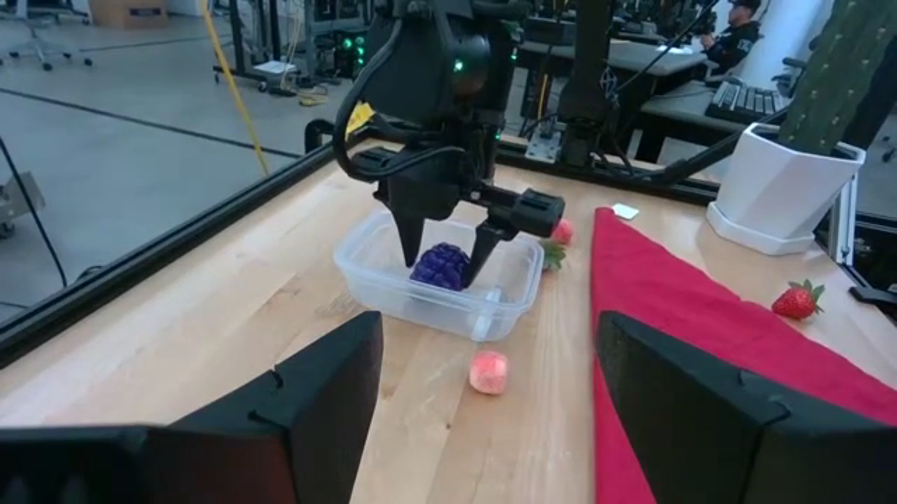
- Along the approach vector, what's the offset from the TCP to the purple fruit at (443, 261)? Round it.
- About 28 cm along the axis.
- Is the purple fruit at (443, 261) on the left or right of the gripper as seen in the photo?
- Left for the purple fruit at (443, 261).
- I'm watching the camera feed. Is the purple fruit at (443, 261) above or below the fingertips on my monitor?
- The purple fruit at (443, 261) appears above the fingertips in the picture.
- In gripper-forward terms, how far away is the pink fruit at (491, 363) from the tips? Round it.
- Roughly 18 cm ahead of the tips.
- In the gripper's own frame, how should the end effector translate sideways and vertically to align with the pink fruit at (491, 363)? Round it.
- The sideways and vertical offset from the gripper's axis to the pink fruit at (491, 363) is 2 cm right and 13 cm down.
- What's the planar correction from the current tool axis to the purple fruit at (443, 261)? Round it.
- Move the gripper 2 cm left and 9 cm down.
